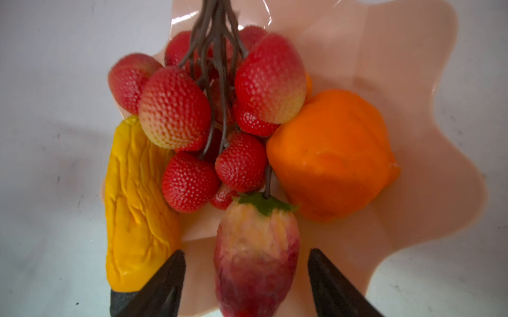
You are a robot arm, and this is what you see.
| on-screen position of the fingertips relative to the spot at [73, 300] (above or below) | Above. |
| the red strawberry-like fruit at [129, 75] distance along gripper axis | 5 cm. |
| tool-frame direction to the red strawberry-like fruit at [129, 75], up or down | Up. |
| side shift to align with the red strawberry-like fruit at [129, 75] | Left: 6 cm. |
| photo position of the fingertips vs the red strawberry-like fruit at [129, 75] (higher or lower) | Lower. |
